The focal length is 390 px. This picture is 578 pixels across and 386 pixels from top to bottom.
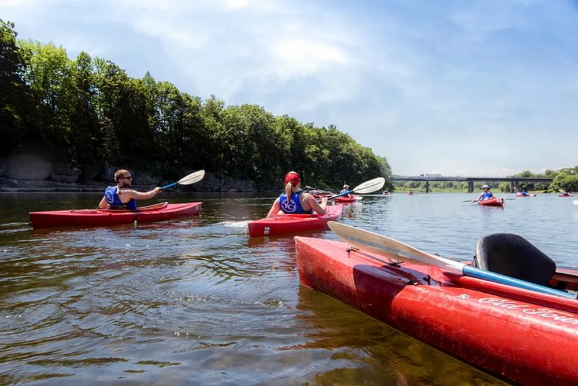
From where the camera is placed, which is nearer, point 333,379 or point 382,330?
point 333,379

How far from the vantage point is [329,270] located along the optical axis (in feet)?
13.3

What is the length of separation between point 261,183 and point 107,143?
22.1 meters

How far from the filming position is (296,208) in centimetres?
912

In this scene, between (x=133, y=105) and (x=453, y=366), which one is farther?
(x=133, y=105)

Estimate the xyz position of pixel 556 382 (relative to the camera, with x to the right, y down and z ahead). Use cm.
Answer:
(146, 103, 210)

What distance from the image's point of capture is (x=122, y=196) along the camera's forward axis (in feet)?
31.4

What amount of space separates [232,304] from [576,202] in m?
26.0

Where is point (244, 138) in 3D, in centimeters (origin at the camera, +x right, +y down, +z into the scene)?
(-629, -773, 5488)

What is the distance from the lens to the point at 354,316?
3.59 metres

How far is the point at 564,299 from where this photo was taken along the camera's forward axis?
2443mm

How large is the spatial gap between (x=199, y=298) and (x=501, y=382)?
9.05 ft

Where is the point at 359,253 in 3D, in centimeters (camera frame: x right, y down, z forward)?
(76, 66, 418)

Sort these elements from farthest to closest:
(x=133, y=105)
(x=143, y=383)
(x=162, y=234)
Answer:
(x=133, y=105) → (x=162, y=234) → (x=143, y=383)

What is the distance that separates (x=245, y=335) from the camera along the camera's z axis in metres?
3.09

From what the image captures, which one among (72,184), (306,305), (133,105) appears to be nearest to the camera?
(306,305)

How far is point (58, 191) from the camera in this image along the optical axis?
32.3 metres

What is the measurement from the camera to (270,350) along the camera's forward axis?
2850 mm

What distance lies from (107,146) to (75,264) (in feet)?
127

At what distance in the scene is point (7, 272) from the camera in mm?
4777

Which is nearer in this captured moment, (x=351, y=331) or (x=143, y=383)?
(x=143, y=383)

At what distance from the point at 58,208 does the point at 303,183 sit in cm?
5437

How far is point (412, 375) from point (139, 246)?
218 inches
